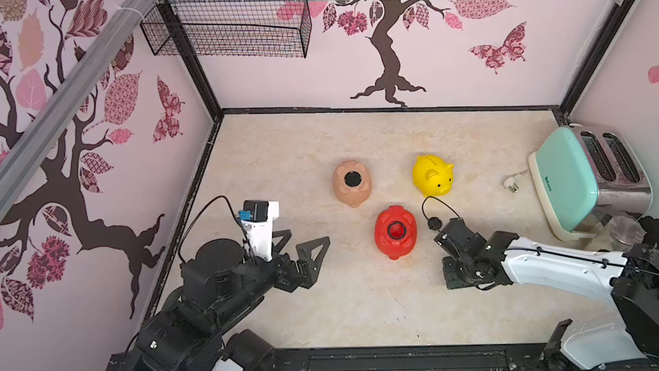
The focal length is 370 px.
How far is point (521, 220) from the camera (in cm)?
98.3
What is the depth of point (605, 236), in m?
0.814
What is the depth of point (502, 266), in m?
0.609
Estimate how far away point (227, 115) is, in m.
1.242
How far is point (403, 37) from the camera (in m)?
1.086
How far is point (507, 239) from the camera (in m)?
0.634
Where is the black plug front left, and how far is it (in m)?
(352, 178), 0.951 m
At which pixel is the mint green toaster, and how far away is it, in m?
(585, 177), 0.851 m
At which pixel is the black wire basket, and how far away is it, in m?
(268, 28), 0.827 m
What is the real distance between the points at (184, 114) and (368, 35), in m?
0.581
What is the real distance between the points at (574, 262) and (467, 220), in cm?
46.3
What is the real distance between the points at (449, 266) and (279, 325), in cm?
39.4
